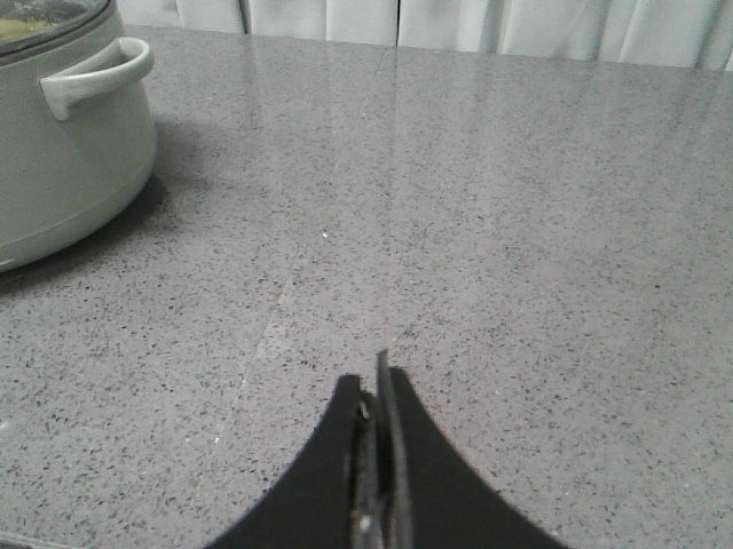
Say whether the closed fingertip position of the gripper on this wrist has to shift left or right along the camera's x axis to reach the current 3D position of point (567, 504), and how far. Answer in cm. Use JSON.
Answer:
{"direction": "right", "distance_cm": 8.8}

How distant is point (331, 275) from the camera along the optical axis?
1.211 ft

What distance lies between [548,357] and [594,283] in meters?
0.08

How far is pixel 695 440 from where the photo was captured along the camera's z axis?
279 mm

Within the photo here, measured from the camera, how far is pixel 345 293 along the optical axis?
35.6 cm

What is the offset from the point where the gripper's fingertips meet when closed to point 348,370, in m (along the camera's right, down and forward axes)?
(-0.011, 0.028, 0.192)

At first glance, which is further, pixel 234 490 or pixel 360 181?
pixel 360 181

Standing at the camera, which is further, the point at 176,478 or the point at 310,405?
the point at 310,405

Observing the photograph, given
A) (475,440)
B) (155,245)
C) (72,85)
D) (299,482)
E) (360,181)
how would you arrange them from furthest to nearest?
(360,181)
(155,245)
(72,85)
(475,440)
(299,482)

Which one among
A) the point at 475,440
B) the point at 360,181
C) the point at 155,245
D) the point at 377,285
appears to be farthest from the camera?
the point at 360,181

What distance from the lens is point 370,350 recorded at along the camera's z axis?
32.0cm

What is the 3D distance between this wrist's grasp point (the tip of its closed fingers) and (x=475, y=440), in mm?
178

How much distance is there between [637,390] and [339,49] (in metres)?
0.54

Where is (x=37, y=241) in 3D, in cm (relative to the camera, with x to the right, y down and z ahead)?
(-19.6, -1.2, 34.2)

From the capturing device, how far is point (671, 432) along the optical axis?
0.28m

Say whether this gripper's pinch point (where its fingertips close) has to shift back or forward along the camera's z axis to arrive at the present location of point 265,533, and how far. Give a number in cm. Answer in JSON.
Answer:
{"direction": "back", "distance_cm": 5.2}

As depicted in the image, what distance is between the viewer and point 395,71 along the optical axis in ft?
2.10

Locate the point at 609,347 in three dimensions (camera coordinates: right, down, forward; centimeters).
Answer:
(14.2, 4.9, 32.6)

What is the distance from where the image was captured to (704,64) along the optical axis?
0.66m

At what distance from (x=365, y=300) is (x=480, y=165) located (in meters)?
0.20

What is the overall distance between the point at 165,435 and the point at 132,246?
6.27 inches

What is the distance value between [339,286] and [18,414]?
7.26 inches

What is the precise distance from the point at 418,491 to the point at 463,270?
0.31 meters

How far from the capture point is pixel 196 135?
0.51 m

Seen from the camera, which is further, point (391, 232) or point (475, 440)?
point (391, 232)

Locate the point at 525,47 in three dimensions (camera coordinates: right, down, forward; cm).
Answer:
(19.4, -25.6, 67.8)

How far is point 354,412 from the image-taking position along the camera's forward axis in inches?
3.72
